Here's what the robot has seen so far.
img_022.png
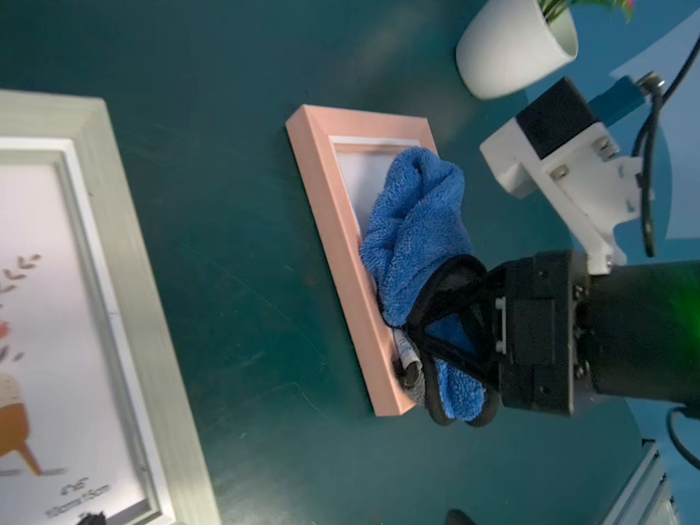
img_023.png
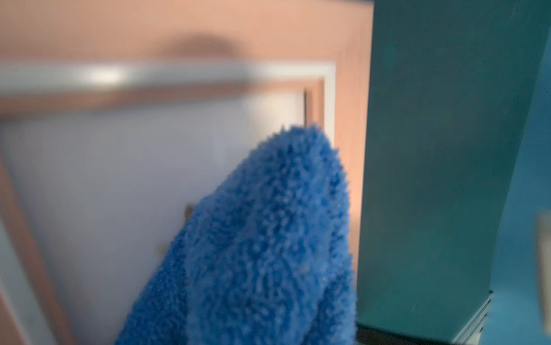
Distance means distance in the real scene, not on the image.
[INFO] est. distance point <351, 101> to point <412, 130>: 8cm
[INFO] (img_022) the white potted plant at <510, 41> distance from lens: 40cm
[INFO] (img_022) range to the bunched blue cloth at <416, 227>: 24cm
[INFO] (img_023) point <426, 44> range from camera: 17cm
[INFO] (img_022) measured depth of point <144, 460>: 14cm
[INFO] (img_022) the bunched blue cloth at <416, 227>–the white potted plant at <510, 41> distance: 25cm
